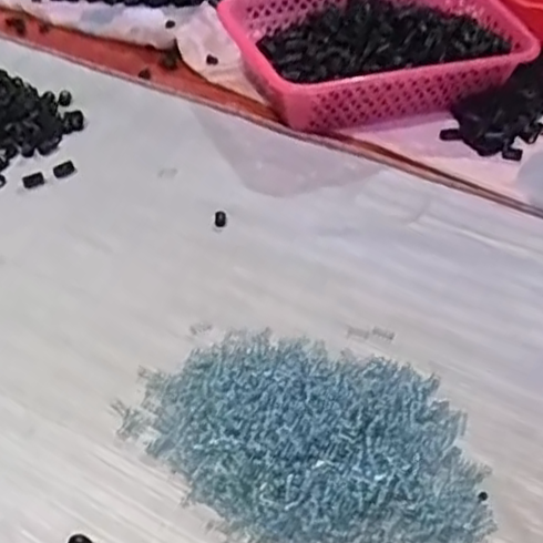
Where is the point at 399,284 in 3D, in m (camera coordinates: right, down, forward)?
(0.107, 0.011, 0.632)

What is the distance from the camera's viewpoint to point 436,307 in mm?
606

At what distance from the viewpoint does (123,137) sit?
0.770 meters

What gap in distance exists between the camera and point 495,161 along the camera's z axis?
0.770m

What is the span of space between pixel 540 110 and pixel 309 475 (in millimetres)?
568

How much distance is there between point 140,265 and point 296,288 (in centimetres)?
13.1

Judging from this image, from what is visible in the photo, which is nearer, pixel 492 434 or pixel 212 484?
pixel 212 484

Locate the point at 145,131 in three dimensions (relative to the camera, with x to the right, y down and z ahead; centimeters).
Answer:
(-12.9, -14.4, 77.5)

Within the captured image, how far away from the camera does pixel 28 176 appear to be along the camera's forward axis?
0.707 meters

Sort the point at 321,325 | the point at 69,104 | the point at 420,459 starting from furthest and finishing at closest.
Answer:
the point at 69,104, the point at 321,325, the point at 420,459

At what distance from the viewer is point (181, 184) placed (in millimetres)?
711

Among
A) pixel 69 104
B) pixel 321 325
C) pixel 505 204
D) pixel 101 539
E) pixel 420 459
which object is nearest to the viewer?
pixel 101 539

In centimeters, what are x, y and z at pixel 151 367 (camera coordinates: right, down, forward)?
(-8.7, 6.9, 54.4)

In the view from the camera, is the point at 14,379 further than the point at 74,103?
No

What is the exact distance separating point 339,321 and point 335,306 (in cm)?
1.7

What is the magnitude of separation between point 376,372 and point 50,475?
0.231m

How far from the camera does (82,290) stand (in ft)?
1.987

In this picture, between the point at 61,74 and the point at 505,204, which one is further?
the point at 61,74

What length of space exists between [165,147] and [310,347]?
0.968 ft

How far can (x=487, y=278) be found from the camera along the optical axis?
2.067ft

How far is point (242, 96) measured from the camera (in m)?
0.827

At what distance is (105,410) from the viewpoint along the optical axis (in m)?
0.517

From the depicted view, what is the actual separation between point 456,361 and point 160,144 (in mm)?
369
